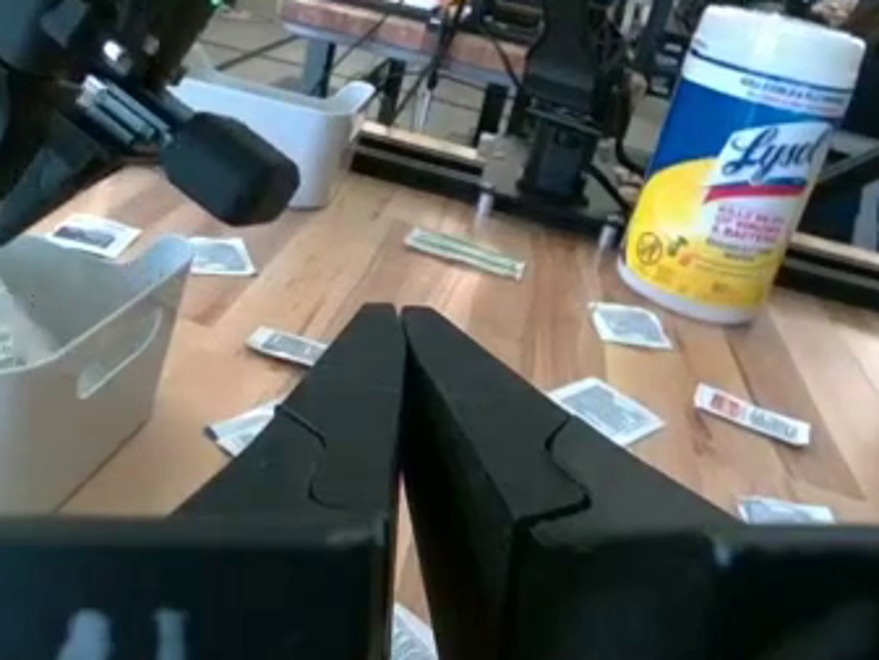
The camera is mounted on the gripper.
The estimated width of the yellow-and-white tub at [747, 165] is 105 mm.
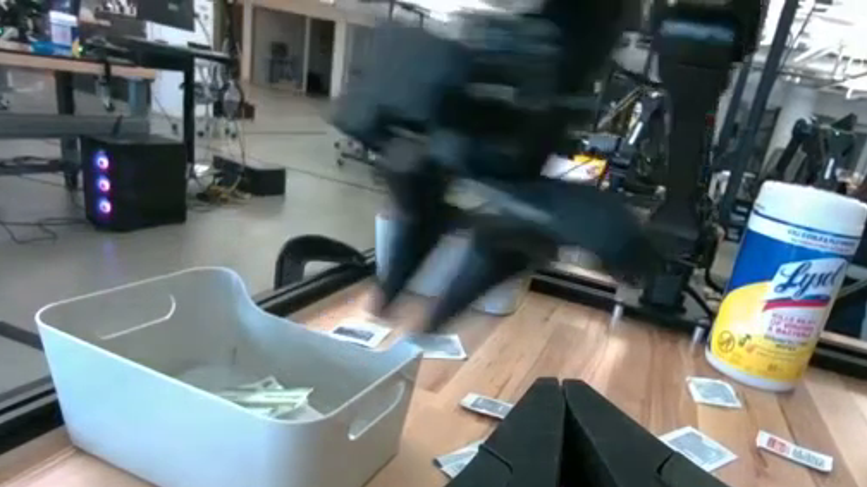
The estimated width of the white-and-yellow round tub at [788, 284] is 108 mm.
